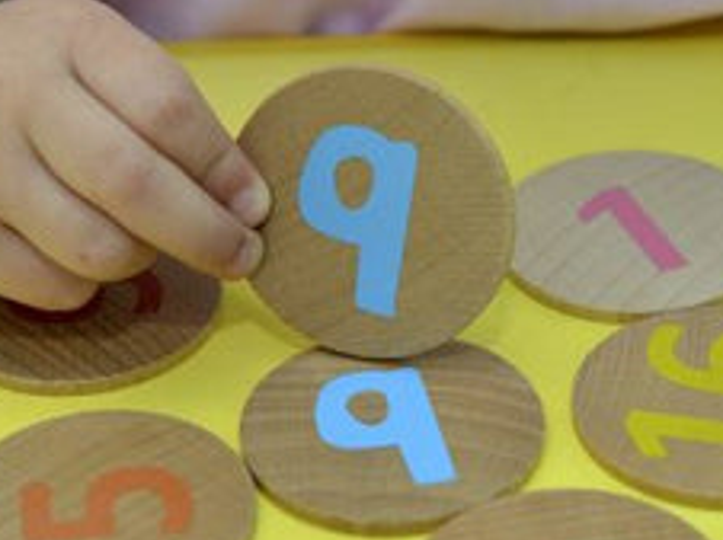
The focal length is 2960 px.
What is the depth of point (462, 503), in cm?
47.2
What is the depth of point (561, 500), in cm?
46.9
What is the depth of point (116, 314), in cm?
52.6
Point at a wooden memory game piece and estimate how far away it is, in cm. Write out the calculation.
Pixel: (379, 212)
Edges: (331, 68), (427, 349)
Apparent size = √((427 − 331)² + (349 − 68)²) = 297 px
Real size ≈ 5.1 cm
Depth = focal length × real size / apparent size = 2960 × 5.1 / 297 = 50.8 cm
